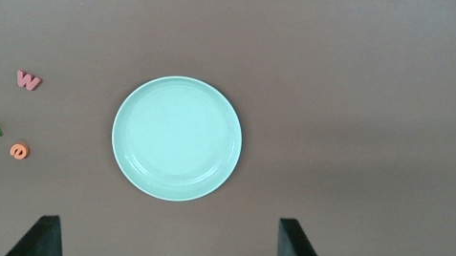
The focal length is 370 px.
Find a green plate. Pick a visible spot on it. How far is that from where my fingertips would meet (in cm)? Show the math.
Where the fingertips would meet: at (173, 226), depth ~ 16.4 cm
Green plate: at (177, 138), depth ~ 58.6 cm
Forward = object depth - fingertip depth = 58.6 - 16.4 = 42.2 cm
Right of the fingertips ~ -2.1 cm
Down from the fingertips ~ 1.4 cm
Total distance = sqrt(forward**2 + right**2 + down**2) = sqrt(42.2**2 + (-2.1)**2 + 1.4**2) = 42.3 cm
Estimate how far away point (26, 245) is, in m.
0.12
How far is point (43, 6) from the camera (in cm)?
56.4
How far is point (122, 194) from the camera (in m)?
0.61
